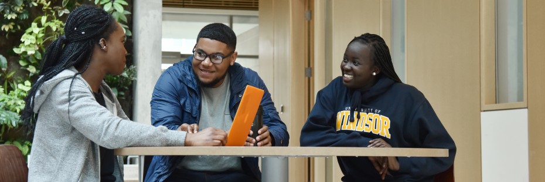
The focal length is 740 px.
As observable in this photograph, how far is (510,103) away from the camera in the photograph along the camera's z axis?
3.14 meters

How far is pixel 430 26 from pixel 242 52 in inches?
300

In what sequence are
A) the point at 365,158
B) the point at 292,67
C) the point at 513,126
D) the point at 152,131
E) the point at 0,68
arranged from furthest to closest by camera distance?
the point at 292,67, the point at 0,68, the point at 513,126, the point at 365,158, the point at 152,131

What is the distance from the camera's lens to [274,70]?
730 cm

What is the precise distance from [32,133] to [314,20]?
172 inches

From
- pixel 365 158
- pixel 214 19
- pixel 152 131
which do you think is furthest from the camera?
pixel 214 19

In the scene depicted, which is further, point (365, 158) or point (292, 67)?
point (292, 67)

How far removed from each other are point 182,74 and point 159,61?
2838 millimetres

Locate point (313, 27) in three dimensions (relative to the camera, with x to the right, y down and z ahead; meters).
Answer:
(0.37, -0.57, 6.70)

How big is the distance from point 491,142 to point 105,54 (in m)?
1.85

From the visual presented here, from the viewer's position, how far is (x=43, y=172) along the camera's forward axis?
2.09 metres

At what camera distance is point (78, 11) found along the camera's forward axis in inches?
89.0

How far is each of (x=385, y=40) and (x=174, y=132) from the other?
2.83 metres

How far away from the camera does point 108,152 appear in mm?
2295

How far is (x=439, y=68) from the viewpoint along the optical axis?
385cm

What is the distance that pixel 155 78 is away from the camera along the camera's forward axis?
543cm

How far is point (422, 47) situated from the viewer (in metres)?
4.08

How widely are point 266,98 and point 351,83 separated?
37cm

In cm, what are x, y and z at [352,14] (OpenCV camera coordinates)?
(59, -56, 545)

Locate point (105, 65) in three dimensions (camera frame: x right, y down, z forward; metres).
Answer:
(-0.51, -0.08, 2.27)

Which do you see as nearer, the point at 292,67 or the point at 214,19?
the point at 292,67

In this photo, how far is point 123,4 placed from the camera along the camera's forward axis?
5645 millimetres

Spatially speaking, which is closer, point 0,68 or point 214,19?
point 0,68
